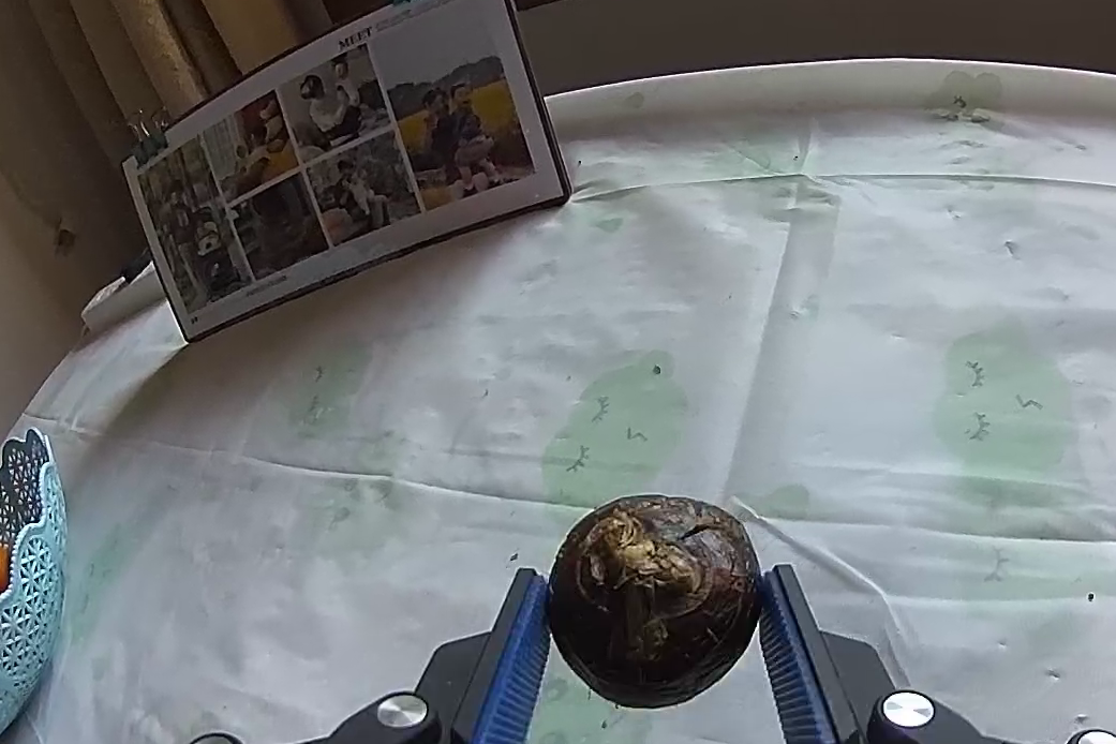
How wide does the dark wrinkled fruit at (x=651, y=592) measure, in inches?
1.5 in
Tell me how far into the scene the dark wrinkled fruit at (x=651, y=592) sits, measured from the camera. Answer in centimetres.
10.8 cm
